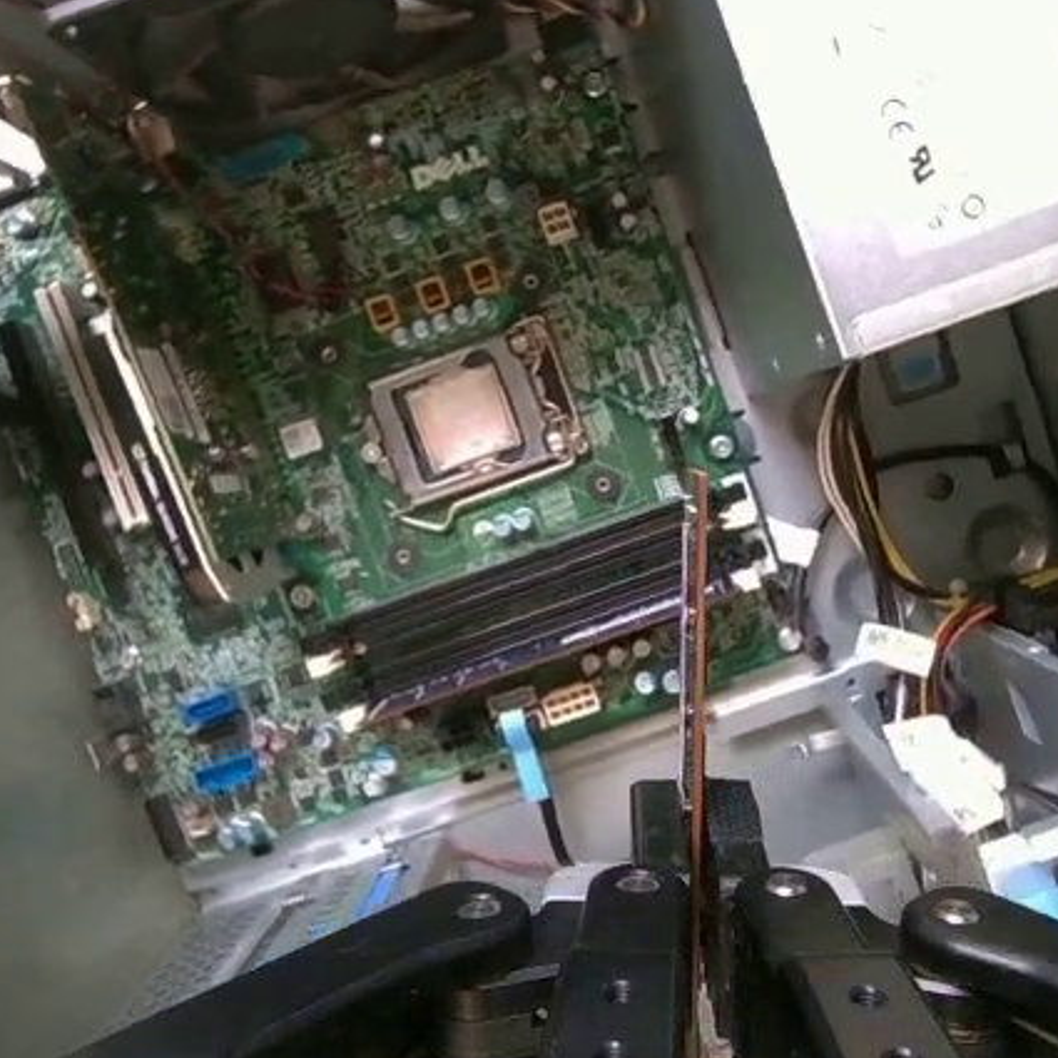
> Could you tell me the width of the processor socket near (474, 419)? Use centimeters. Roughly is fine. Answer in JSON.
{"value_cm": 7}
